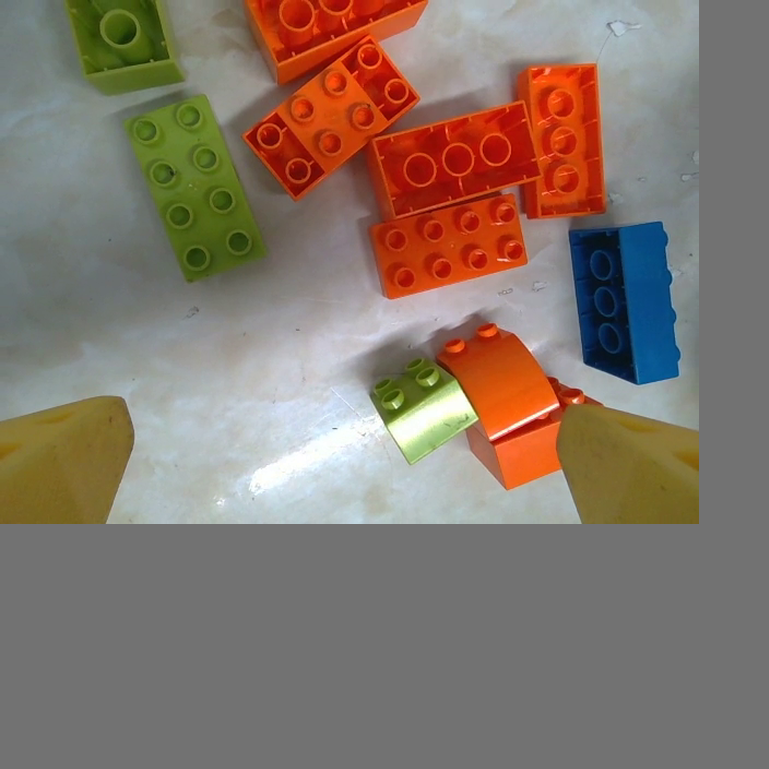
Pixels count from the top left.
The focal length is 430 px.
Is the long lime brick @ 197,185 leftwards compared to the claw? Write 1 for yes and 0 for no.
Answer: 1
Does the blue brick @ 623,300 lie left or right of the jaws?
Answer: Right
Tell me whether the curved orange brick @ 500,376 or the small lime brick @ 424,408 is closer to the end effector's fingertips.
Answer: The small lime brick
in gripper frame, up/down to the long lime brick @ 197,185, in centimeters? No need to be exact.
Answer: 3 cm up
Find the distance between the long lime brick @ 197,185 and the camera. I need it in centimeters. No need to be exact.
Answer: 16 cm
